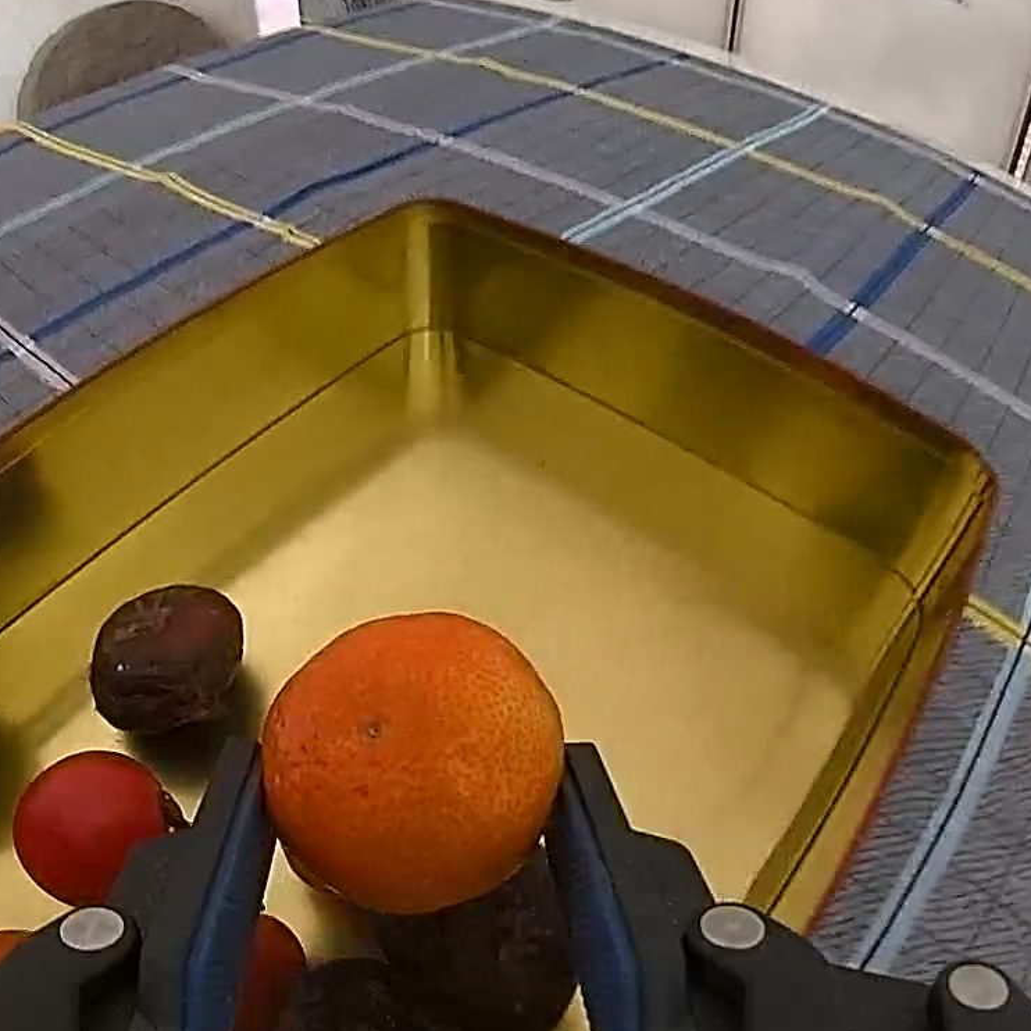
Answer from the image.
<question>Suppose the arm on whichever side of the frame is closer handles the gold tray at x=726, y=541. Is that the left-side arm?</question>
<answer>no</answer>
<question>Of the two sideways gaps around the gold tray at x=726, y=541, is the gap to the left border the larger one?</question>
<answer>yes</answer>
